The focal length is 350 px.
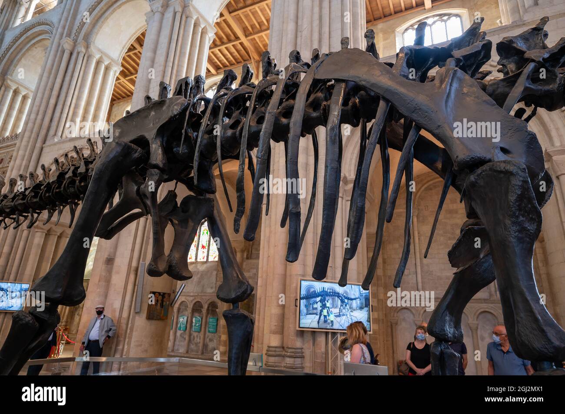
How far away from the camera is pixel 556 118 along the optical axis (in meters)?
6.77

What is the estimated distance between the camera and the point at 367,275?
1790mm

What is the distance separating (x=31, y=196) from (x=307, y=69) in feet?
14.2

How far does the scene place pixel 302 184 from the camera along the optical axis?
7027 millimetres

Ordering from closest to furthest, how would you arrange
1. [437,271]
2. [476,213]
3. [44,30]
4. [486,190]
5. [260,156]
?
[486,190]
[476,213]
[260,156]
[437,271]
[44,30]

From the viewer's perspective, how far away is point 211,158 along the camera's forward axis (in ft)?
9.09

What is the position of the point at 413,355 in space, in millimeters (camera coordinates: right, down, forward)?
(1763, 2003, 4680)

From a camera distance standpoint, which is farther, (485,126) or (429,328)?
(429,328)

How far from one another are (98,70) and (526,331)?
1746cm

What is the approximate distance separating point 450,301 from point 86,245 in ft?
8.55

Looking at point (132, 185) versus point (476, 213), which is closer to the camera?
point (476, 213)

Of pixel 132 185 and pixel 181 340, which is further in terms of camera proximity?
pixel 181 340

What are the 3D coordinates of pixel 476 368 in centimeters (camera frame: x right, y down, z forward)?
(647, 539, 1160)

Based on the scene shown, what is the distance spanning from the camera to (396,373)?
12.8 meters

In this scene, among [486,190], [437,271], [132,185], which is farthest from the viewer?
[437,271]

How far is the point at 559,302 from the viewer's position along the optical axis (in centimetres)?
650

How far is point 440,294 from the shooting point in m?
12.9

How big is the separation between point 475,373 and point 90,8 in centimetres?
2034

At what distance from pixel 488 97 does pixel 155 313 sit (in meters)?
9.77

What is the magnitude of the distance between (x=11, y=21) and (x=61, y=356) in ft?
57.9

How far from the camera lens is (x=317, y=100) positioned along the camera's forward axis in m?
2.13

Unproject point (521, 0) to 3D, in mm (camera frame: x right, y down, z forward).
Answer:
(5407, -4689, 7875)

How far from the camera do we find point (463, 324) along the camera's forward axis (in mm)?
12383
